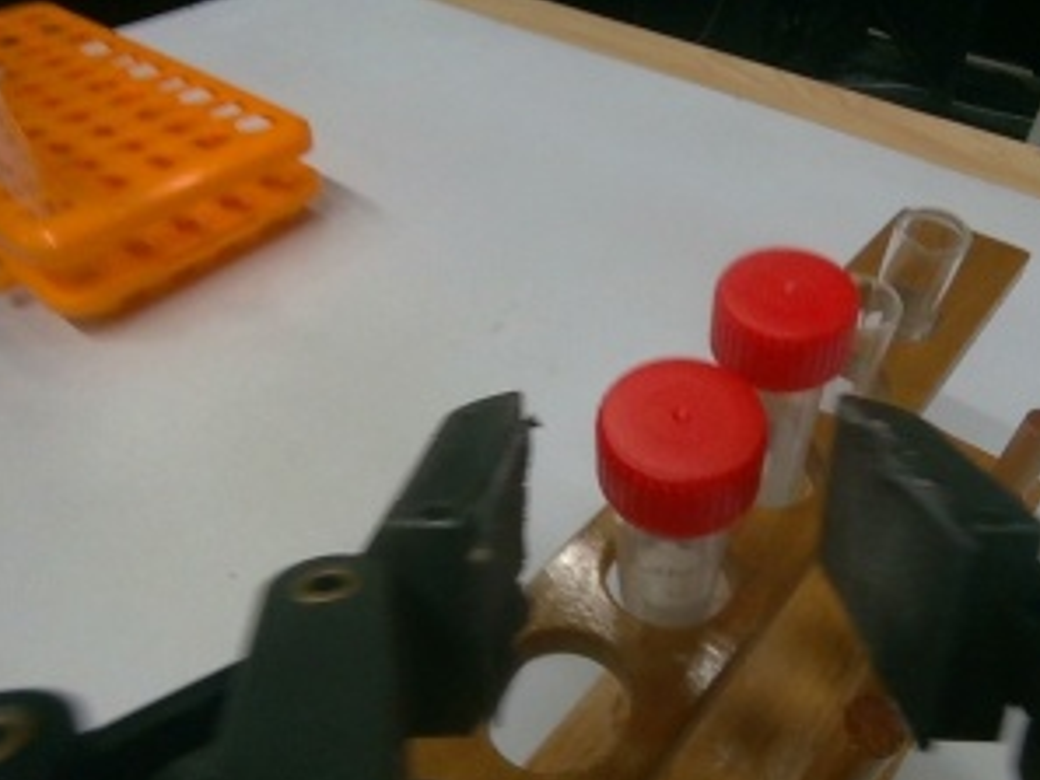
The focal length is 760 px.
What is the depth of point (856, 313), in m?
0.107
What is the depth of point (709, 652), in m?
0.120
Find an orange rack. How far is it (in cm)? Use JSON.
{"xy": [176, 180], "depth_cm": 29.6}
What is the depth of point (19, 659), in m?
0.209
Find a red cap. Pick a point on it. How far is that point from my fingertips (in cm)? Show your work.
Where the fingertips would meet: at (660, 459), depth ≈ 11.2 cm
Red cap: at (681, 421), depth ≈ 9.1 cm
Ahead = object depth - fingertip depth = 9.1 - 11.2 = -2.1 cm
Right of the fingertips ≈ 0.1 cm
Down from the fingertips ≈ -0.6 cm
Total distance = √(ahead² + right² + down²) = √((-2.1)² + 0.1² + (-0.6)²) = 2.2 cm
